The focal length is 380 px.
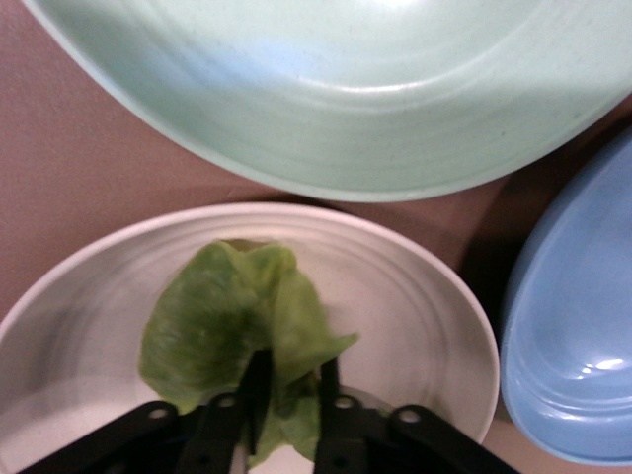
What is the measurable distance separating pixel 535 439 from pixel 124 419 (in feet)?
0.573

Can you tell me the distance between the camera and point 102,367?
145 millimetres

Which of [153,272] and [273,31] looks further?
[153,272]

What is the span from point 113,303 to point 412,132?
11.6 cm

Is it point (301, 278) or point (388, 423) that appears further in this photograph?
point (301, 278)

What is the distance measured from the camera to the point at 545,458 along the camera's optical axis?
229 mm

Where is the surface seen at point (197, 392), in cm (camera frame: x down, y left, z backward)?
(5.7, 4.6, -14.2)

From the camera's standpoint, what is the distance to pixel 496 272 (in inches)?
6.53

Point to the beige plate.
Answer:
(415, 307)

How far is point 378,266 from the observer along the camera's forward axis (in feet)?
0.457

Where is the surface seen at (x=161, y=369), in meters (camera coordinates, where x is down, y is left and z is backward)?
(0.047, 0.057, -0.138)

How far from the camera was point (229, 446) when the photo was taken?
93 mm

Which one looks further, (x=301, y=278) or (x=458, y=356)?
(x=458, y=356)

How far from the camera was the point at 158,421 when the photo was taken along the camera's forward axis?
109 mm

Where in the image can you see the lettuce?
(232, 327)

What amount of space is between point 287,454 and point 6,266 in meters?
0.140

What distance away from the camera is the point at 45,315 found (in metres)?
0.122

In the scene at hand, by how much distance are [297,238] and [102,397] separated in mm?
102

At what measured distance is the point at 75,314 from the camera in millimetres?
129
